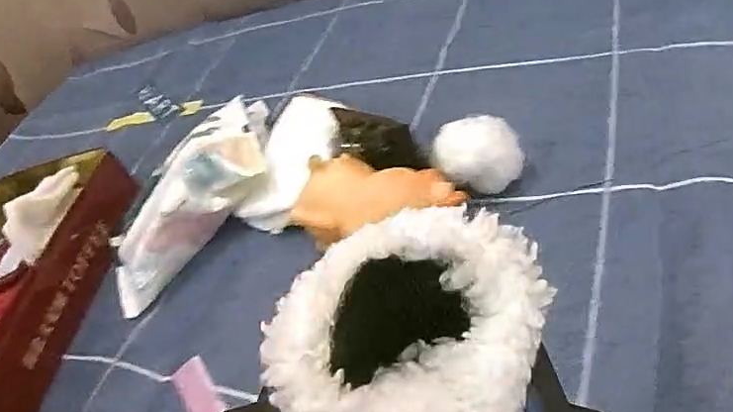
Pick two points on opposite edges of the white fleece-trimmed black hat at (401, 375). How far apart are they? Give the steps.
Physical size ≈ 5.1 cm
Edge pixels: (259, 359), (526, 389)
Size in the image = √((526 − 259)² + (389 − 359)²) = 269 px
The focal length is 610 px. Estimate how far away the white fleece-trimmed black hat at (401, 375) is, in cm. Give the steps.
Depth = focal length × physical size / size in the image = 610 × 5.1 / 269 = 11.6 cm
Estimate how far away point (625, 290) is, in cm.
24.5
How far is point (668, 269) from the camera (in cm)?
24.4
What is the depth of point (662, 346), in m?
0.220
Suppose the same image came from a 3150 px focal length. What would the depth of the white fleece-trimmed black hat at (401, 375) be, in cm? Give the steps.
Depth = focal length × physical size / size in the image = 3150 × 5.1 / 269 = 59.7 cm
